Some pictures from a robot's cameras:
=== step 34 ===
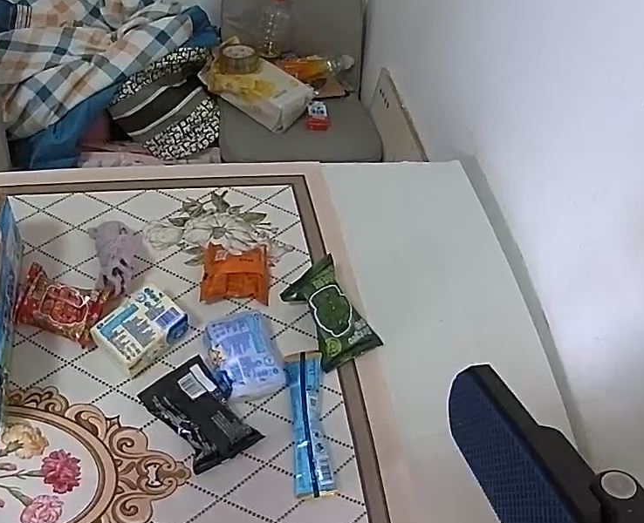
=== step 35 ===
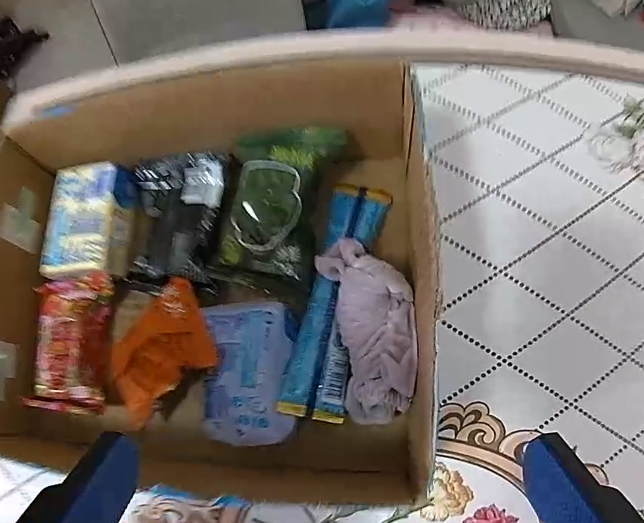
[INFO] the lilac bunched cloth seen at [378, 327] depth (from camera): 25.8 cm
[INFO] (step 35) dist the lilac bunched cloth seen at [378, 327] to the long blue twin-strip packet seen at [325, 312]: 4.4 cm
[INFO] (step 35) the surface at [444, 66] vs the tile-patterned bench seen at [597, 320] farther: The surface at [444, 66]
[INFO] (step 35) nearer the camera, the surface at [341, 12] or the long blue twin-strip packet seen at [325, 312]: The long blue twin-strip packet seen at [325, 312]
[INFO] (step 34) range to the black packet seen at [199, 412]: 52.0 cm
